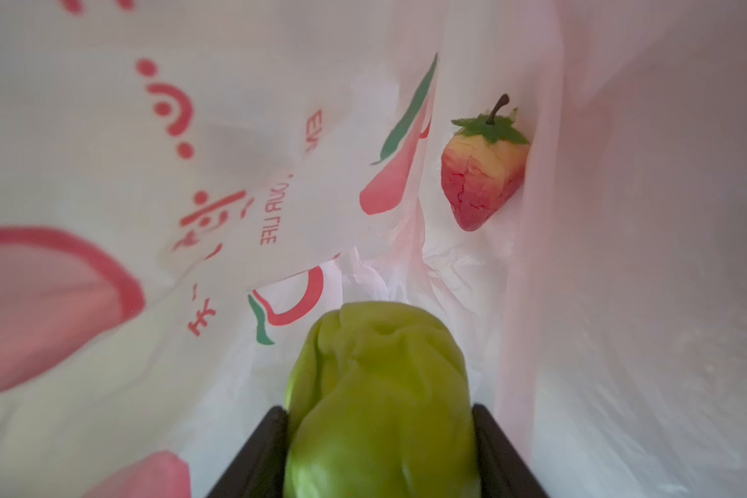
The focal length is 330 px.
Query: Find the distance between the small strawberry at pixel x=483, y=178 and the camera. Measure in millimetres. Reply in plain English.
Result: The camera sees the small strawberry at pixel x=483, y=178 at a depth of 194 millimetres.
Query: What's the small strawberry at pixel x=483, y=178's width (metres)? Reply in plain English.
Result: Measured across, the small strawberry at pixel x=483, y=178 comes to 0.06 metres.
